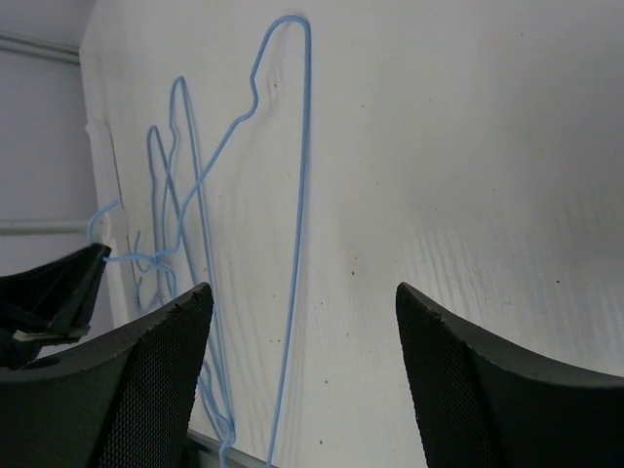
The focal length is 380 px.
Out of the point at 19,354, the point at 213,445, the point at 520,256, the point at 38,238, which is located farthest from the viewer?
the point at 38,238

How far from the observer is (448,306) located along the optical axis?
0.203 m

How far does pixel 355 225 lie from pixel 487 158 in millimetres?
92

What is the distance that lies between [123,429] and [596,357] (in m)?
0.174

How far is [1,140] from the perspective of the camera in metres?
0.723

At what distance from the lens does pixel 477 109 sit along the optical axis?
18.4 cm

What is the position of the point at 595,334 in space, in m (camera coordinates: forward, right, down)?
(0.155, 0.116, 0.040)

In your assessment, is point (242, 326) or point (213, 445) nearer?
point (242, 326)

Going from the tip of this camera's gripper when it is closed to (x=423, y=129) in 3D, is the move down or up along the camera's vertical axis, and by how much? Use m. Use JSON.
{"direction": "up", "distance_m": 0.079}

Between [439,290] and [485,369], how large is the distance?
5.35 inches

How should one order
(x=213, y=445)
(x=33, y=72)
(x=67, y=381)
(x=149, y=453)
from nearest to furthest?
(x=67, y=381) < (x=149, y=453) < (x=213, y=445) < (x=33, y=72)

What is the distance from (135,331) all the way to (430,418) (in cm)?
8.3

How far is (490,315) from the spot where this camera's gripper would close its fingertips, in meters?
0.101

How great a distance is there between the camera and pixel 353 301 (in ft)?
0.837

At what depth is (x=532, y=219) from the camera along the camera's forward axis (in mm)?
169

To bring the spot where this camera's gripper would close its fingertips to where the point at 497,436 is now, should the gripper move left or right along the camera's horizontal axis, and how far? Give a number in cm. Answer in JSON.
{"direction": "right", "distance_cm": 3.8}

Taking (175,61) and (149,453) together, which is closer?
(149,453)

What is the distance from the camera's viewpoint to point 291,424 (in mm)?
317

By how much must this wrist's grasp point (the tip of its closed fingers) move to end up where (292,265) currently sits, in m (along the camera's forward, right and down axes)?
(0.151, -0.011, 0.002)

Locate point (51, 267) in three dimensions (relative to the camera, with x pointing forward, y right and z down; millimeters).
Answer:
(347, -239, 28)

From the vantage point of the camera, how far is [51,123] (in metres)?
0.780

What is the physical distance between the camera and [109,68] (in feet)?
2.070

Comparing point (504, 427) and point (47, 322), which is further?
point (47, 322)

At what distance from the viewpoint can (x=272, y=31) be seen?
0.299 metres

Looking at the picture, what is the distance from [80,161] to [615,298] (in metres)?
0.912

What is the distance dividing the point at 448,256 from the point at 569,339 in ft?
0.211

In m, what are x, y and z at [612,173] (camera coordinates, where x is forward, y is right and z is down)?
(0.147, 0.117, -0.025)
